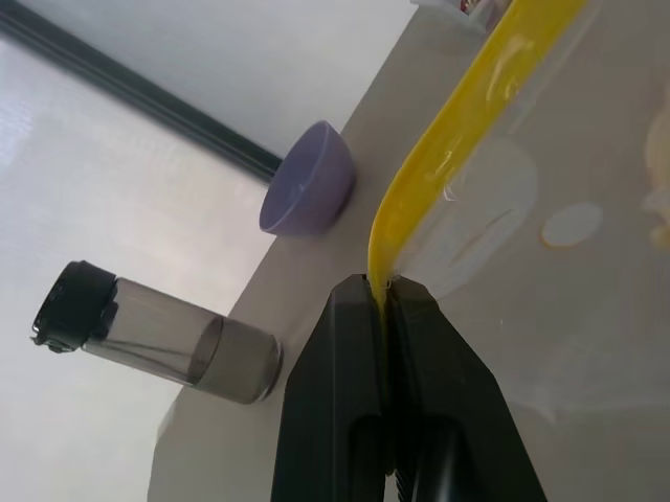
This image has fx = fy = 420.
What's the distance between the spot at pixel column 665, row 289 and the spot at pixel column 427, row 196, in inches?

About 4.9in apart.

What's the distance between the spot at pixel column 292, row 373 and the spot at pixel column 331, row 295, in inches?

About 0.7in apart.

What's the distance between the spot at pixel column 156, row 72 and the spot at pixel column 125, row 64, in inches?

About 2.0in apart.

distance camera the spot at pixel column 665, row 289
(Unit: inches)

5.8in from the camera.

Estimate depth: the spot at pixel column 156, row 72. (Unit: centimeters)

The spot at pixel column 156, row 72 sits about 65.3cm away.

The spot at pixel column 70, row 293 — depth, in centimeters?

Around 32.4cm.

